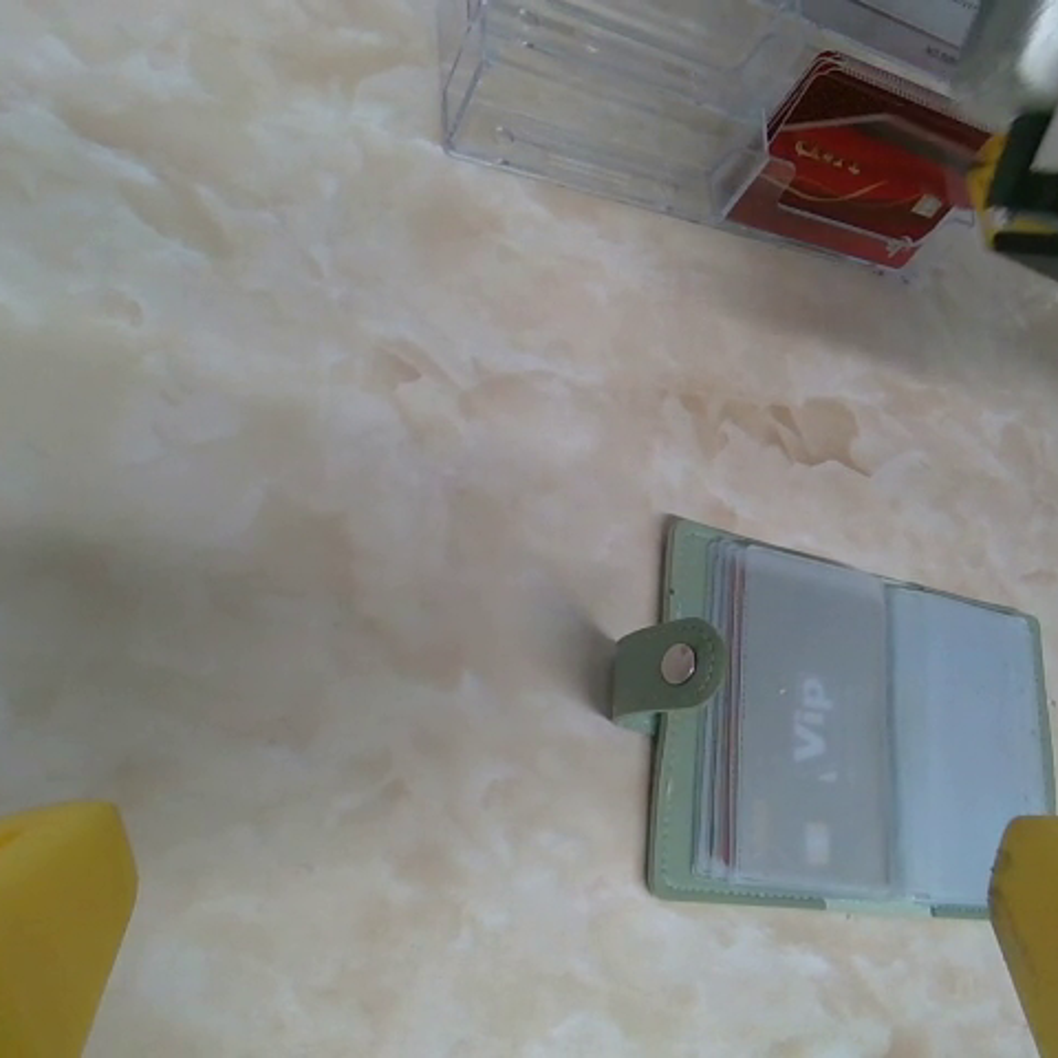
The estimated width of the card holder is 10.2 cm.
